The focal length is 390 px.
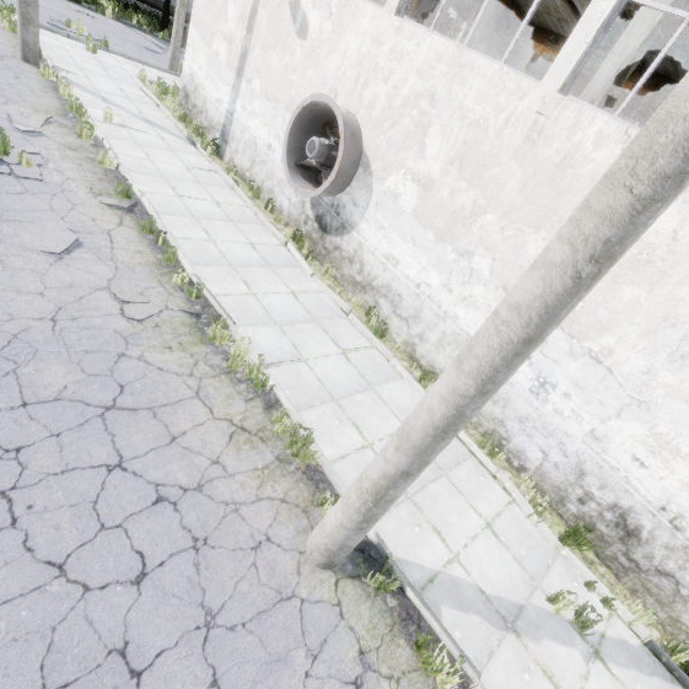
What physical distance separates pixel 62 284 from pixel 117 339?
141 centimetres

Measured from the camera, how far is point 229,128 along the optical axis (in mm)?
12979

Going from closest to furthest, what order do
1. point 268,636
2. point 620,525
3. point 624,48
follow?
1. point 268,636
2. point 620,525
3. point 624,48

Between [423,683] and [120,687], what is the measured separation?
2.92 meters

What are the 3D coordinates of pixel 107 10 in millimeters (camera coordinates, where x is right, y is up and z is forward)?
(-13474, 18971, 23061)

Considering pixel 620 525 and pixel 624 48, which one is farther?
pixel 624 48

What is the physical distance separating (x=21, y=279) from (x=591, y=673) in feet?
31.5

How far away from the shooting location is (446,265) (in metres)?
8.01

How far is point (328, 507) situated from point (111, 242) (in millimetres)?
6330

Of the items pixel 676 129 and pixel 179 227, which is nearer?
pixel 676 129

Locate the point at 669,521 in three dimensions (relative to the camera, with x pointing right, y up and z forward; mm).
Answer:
(4946, -2695, 5830)

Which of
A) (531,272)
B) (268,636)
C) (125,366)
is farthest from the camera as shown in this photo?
(125,366)

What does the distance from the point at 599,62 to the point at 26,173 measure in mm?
25931

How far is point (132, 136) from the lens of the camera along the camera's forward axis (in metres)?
11.7

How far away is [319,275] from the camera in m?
10.2

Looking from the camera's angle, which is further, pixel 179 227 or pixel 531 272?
pixel 179 227

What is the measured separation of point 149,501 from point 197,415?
1335 mm

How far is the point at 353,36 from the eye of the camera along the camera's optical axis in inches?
354

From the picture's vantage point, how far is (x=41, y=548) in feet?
11.9

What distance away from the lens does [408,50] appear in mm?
8067

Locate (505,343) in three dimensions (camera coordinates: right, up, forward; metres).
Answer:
(1.10, 0.00, 2.66)

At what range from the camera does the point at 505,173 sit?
699cm

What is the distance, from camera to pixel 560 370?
6.69 metres
